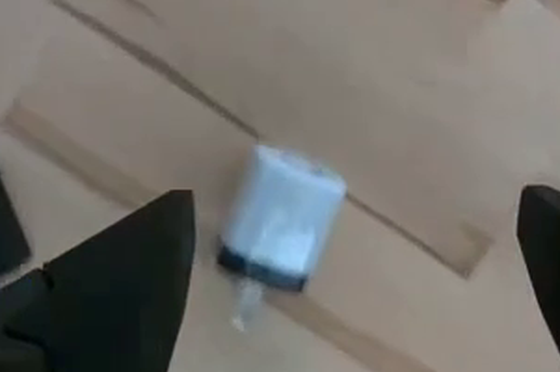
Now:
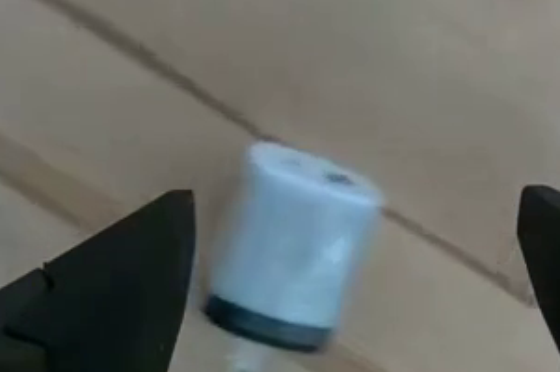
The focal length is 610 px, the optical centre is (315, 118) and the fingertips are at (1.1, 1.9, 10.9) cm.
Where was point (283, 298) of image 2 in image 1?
[275, 254]
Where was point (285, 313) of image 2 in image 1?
[275, 265]
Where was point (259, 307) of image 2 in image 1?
[257, 259]
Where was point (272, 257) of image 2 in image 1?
[268, 223]
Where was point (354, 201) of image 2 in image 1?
[328, 188]
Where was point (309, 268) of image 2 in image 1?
[294, 234]
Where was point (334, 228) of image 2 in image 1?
[313, 205]
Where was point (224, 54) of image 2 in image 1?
[235, 78]
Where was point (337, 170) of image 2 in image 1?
[312, 164]
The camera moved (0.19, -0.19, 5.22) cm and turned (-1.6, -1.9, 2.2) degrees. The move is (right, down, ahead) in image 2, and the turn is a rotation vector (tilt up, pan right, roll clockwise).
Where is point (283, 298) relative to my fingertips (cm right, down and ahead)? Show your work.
In image 1: (275, 254)
Lens distortion: small
With the camera's turn undone = (275, 254) rotated by (1.6, 1.9, -2.2) degrees = (300, 237)
Disparity in y = 237 - 298 = -61 px
Pixels from centre = 237 - 118 = 119 px
Depth = (focal length * move down - pixels from centre * move ahead) / disparity = (610 * (-0.19) - 119 * 5.22) / (-61) = (-115.9 - 621.18) / (-61) = -737.08 / (-61) = 12.1 cm
Right of the camera = (x - centre x) * depth / focal length = (283 - 315) * 12.1 / 610 = -0.6 cm
Down from the camera = (y - centre y) * depth / focal length = (298 - 118) * 12.1 / 610 = 3.6 cm
From the fingertips = (right, down, depth) - fingertips = (-0.6, 3.6, 12.1) - (1.1, 1.9, 10.9) = (-1.7, 1.7, 1.2) cm
Between the fingers? no
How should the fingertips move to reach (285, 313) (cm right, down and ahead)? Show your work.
In image 1: (275, 265)
Lens distortion: small
With the camera's turn undone = (275, 265) rotated by (1.6, 1.9, -2.2) degrees = (301, 248)
Disparity in y = 248 - 313 = -65 px
Pixels from centre = 248 - 118 = 130 px
Depth = (focal length * move down - pixels from centre * move ahead) / disparity = (610 * (-0.19) - 130 * 5.22) / (-65) = (-115.9 - 678.6) / (-65) = -794.5 / (-65) = 12.2 cm
Right of the camera = (x - centre x) * depth / focal length = (285 - 315) * 12.2 / 610 = -0.6 cm
Down from the camera = (y - centre y) * depth / focal length = (313 - 118) * 12.2 / 610 = 3.9 cm
From the fingertips = (right, down, depth) - fingertips = (-0.6, 3.9, 12.2) - (1.1, 1.9, 10.9) = (-1.7, 2.0, 1.3) cm
Between the fingers? no
